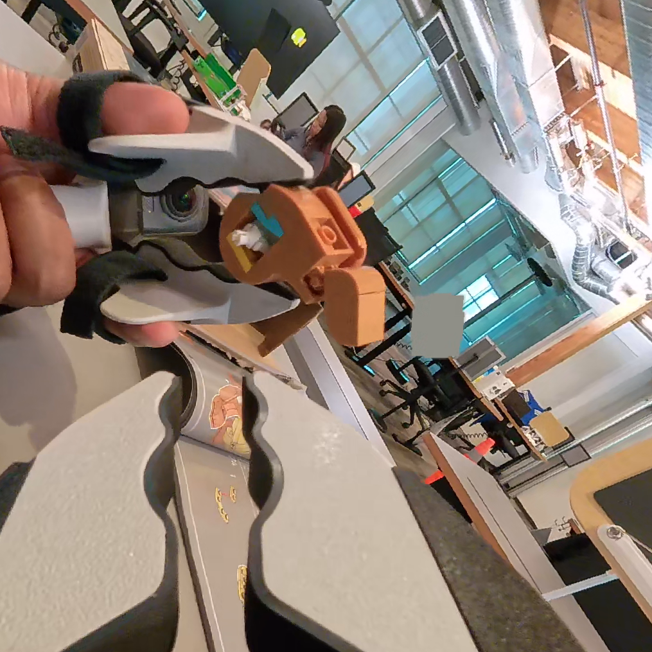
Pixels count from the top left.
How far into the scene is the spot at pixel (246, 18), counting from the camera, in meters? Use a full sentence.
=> In camera coordinates, the spot at pixel (246, 18) has a depth of 5.076m.
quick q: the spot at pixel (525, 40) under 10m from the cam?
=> Yes.
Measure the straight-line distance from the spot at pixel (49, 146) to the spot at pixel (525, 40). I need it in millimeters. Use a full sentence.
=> The vector from the spot at pixel (49, 146) to the spot at pixel (525, 40) has a length of 6119mm.
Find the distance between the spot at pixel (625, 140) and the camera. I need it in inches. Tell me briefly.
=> The spot at pixel (625, 140) sits 219.2in from the camera.
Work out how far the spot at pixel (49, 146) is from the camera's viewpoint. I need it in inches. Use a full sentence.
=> The estimated depth of the spot at pixel (49, 146) from the camera is 7.2in.
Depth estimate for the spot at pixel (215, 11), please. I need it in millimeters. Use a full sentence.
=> The z-distance from the camera to the spot at pixel (215, 11) is 5028mm.
